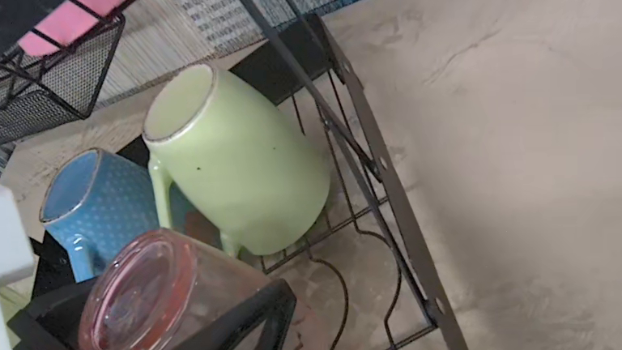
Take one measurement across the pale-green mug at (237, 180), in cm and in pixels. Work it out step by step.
True span ≈ 12.0 cm
Opposite edges: (148, 111), (305, 232)
Apparent span = √((305 − 148)² + (232 − 111)²) = 198 px
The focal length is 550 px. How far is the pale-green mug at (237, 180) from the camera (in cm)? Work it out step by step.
Depth = focal length × true span / apparent span = 550 × 12.0 / 198 = 33.3 cm
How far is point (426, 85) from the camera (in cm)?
41.1
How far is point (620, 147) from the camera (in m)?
0.308
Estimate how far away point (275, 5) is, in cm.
57.3
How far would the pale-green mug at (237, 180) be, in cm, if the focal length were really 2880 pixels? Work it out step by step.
Depth = focal length × true span / apparent span = 2880 × 12.0 / 198 = 174.5 cm
